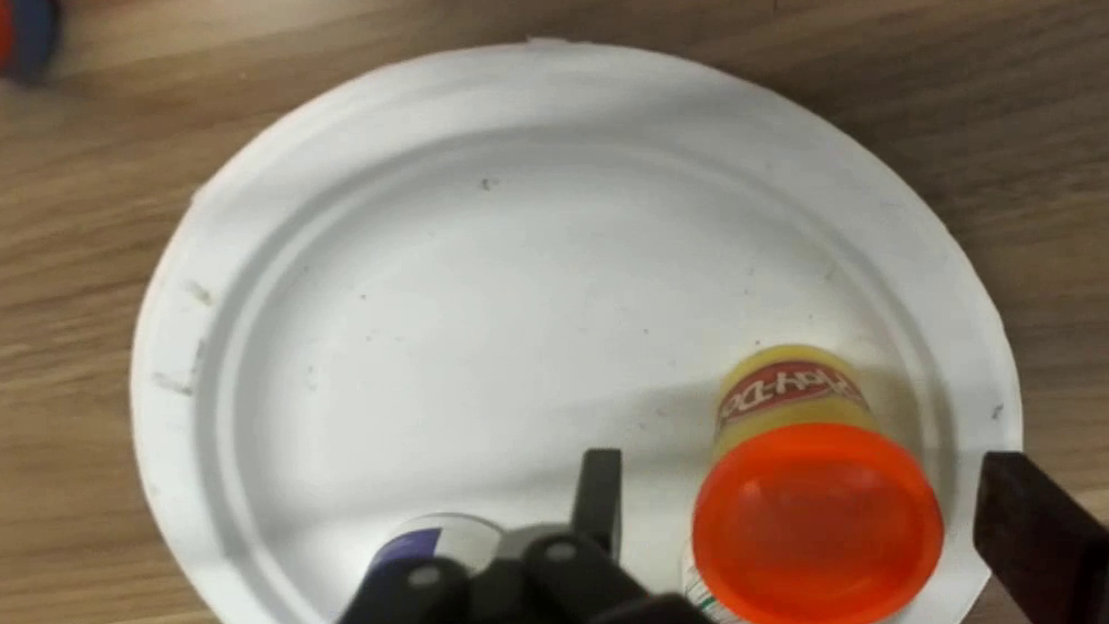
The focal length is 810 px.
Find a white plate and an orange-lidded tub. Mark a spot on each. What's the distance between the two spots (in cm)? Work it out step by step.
White plate: pixel (494, 272), depth ≈ 19.5 cm
Orange-lidded tub: pixel (814, 517), depth ≈ 16.3 cm
Offset in the image plane ≈ 8.8 cm
Depth offset = 19.5 - 16.3 = 3.2 cm
Straight-line distance = sqrt(offset in the image plane^2 + depth offset^2) = sqrt(8.8^2 + 3.2^2) = 9.4 cm
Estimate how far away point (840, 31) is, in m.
0.17
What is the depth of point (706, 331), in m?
0.20
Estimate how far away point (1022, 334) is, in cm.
20.2
